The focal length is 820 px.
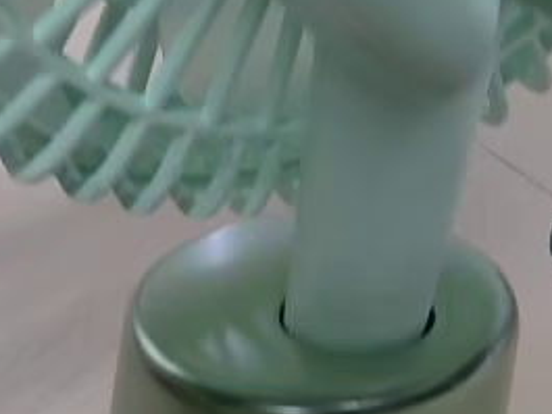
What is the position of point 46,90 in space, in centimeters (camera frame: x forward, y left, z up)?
(7.9, 2.3, 1.2)

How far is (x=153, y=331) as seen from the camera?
105mm

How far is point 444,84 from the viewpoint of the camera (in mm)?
71

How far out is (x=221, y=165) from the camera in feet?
0.31

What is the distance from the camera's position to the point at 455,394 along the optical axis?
10.1cm

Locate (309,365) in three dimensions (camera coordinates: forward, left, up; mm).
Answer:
(101, -4, -19)

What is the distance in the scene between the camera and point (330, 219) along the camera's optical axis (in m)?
0.09

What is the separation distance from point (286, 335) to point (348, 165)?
0.102 ft

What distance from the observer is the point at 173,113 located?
0.285 feet

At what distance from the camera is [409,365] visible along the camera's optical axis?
10.1 cm

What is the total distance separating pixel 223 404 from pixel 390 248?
0.090ft

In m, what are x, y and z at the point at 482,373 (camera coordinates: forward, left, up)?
(0.104, -0.025, -0.020)

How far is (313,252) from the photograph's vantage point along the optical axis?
94mm

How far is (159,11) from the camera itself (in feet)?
0.27
